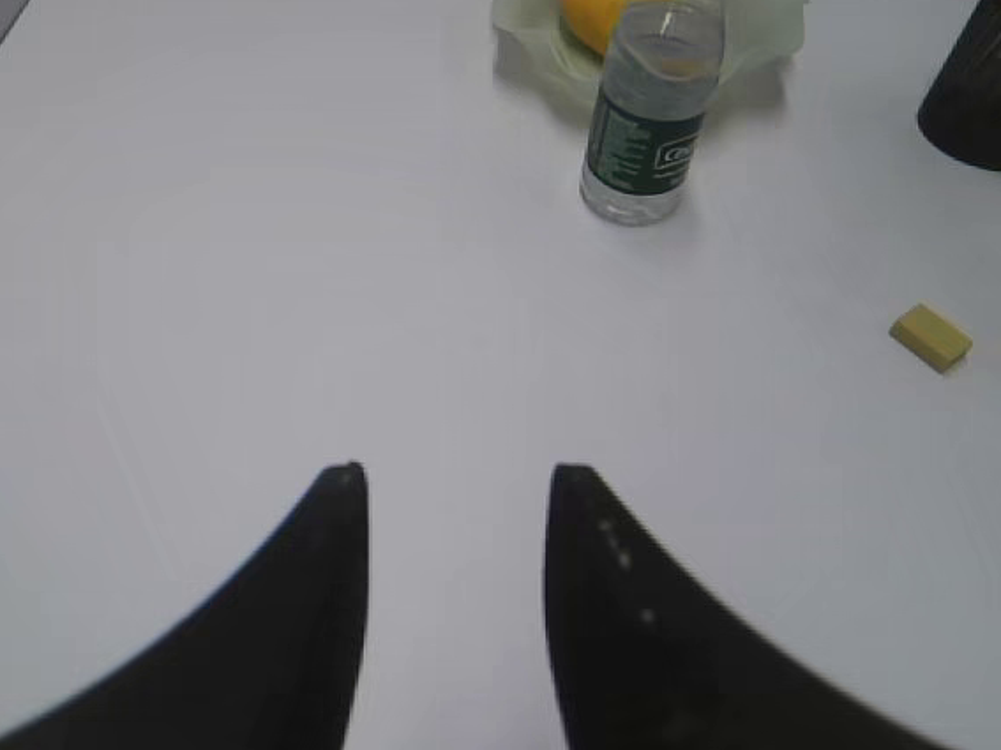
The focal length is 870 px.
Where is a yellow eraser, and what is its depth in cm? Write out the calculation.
Pixel: (920, 330)
Edge pixels: (917, 355), (944, 320)
Size in pixels = sqrt((944 - 917)^2 + (355 - 320)^2) = 44 px
Real size: about 2.2 cm
Distance from the camera = focal length * real size / size in pixels = 870 * 2.2 / 44 = 43.5 cm
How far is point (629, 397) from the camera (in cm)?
42.3
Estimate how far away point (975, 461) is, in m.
0.407
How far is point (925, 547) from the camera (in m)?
0.377
